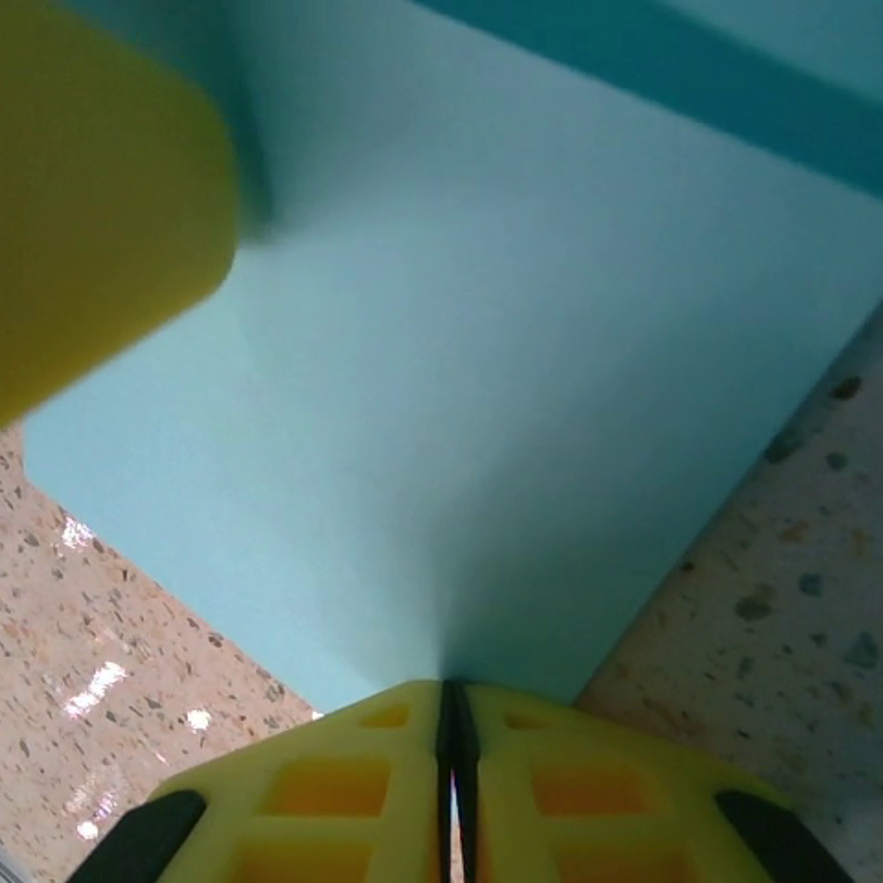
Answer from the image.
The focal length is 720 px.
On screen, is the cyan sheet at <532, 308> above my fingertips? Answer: yes
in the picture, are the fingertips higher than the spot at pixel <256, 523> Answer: no
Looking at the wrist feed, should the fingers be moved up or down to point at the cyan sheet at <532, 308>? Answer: up
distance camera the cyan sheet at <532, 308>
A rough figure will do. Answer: 7 cm
